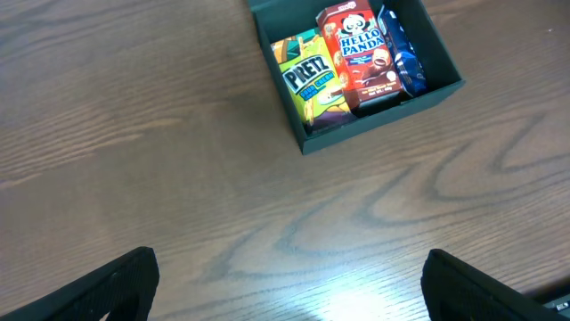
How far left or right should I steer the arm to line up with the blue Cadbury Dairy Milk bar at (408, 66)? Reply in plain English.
I'd say 159 millimetres to the right.
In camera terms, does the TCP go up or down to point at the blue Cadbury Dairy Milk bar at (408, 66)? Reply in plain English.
That's a move up.
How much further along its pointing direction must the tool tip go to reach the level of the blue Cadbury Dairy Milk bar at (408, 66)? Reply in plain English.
326 millimetres.
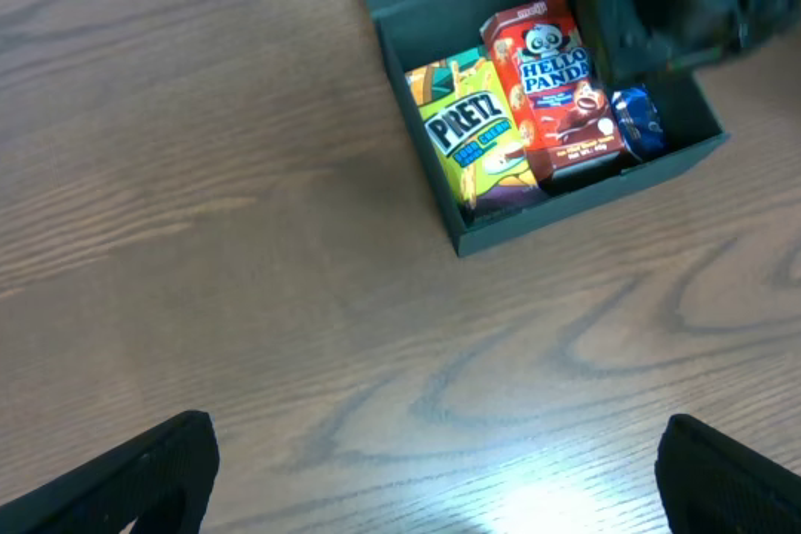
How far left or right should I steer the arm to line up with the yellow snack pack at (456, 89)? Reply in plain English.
I'd say 19 millimetres to the right.
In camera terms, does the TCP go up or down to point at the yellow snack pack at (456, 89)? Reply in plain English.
That's a move up.
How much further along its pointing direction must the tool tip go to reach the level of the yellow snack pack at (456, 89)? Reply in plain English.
345 millimetres.
